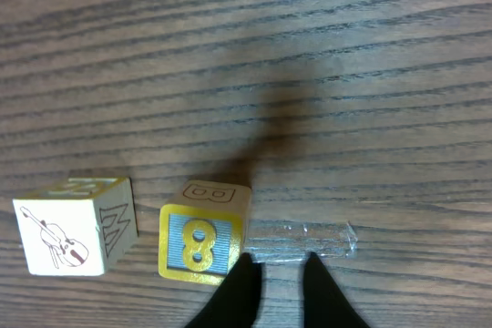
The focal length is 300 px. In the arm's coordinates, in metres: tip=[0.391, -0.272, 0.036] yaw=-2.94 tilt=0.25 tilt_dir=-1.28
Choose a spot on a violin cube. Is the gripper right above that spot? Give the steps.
Violin cube: at (76, 222)
Going straight down, the gripper lands at: (271, 220)
Offset right in the image ≈ -0.068 m
Offset up in the image ≈ 0.010 m
Image right, in the arm's axes = (cos(yaw), sin(yaw)) = (cos(-2.94), sin(-2.94)) = (-0.980, -0.200)
Image up, in the arm's axes = (-sin(yaw), cos(yaw)) = (0.200, -0.980)
Move = offset right * image right + offset up * image up = -0.068 * (-0.980, -0.200) + 0.010 * (0.200, -0.980) = (0.069, 0.004) m
Target = tip + move = (0.391, -0.272) + (0.069, 0.004) = (0.460, -0.268) m
Length of the move = sqrt(0.069^2 + 0.004^2) = 0.069 m
Lined up (within 0.02 m)? 0.069 >= 0.02, so no
